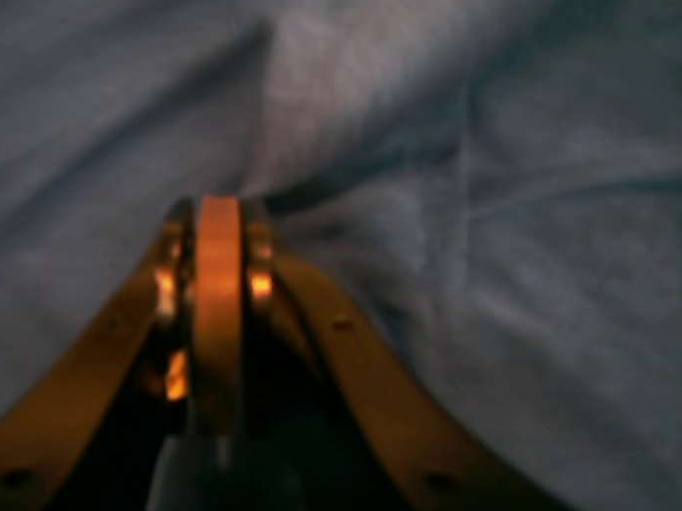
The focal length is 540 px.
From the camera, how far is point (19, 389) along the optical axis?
17.7 cm

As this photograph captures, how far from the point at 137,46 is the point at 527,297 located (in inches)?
6.26

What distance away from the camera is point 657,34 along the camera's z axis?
19.4 centimetres

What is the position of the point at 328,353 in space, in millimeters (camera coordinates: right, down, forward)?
(-2, 14, 77)

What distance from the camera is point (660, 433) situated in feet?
0.598

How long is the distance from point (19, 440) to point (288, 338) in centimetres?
4.2

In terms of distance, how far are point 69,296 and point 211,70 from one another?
3.80 inches

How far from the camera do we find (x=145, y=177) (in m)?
0.187

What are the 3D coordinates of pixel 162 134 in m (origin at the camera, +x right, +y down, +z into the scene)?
(-0.064, -0.044, 0.189)

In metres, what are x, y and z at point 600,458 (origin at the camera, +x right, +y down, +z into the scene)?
(0.077, 0.062, 0.181)

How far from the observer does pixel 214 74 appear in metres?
0.191

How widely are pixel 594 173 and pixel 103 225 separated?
164 millimetres

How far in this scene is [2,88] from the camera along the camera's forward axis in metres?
0.188

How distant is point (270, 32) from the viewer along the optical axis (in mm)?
193

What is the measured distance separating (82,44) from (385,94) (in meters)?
0.112

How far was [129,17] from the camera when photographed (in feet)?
0.628

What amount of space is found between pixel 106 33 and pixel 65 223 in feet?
0.236

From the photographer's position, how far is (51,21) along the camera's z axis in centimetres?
19.0
